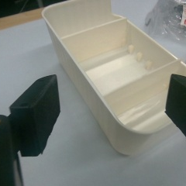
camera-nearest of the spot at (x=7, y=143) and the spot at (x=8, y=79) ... spot at (x=7, y=143)
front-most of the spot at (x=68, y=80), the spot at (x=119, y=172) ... spot at (x=119, y=172)
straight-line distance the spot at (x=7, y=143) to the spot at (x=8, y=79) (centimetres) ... 26
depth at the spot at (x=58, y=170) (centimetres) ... 20
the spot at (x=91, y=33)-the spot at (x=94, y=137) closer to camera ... spot at (x=94, y=137)
